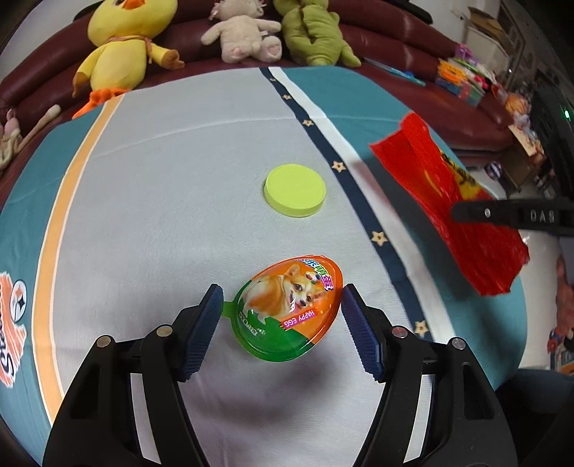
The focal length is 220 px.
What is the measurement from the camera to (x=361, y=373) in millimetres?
124

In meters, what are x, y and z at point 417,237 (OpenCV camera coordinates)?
(0.135, 0.004, 0.188)

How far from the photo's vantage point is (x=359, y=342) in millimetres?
82

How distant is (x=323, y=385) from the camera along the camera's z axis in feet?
0.392

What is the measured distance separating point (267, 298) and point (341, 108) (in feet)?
1.068

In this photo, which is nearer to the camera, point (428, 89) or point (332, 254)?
point (332, 254)

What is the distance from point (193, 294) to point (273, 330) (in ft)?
0.256

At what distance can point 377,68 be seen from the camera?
717 mm

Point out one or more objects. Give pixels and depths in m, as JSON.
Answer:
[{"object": "table", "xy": [161, 200], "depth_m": 0.185}, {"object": "egg-shaped package", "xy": [287, 312], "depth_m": 0.095}]

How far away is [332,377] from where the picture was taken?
0.403 ft

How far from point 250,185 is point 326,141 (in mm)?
118

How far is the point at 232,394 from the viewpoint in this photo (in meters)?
0.112

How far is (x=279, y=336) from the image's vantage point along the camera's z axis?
0.093 meters

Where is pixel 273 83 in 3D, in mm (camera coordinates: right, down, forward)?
(-13, -277, 339)

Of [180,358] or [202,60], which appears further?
[202,60]

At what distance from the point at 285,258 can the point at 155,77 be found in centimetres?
74.7

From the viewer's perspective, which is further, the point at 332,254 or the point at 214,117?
the point at 214,117

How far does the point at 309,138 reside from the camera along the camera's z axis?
9.80 inches
